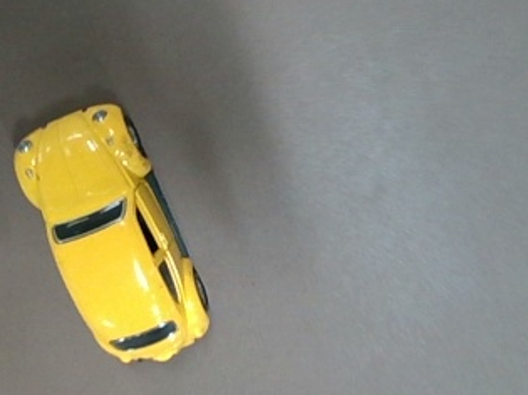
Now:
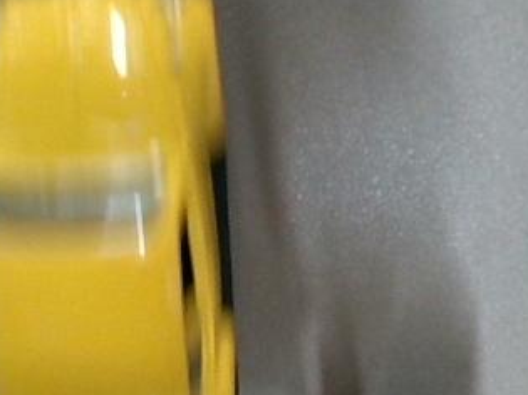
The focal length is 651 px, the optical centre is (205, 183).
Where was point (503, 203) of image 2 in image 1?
out of view
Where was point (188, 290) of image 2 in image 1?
moved
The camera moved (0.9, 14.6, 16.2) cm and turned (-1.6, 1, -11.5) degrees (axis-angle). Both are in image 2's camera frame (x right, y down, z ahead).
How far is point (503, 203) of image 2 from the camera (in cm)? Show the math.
Match in image 1: out of view, so can't triangulate
Estimated depth: about 12.8 cm
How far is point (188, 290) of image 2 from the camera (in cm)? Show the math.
Match in image 1: it moved, so can't triangulate
Estimated depth: about 11.1 cm
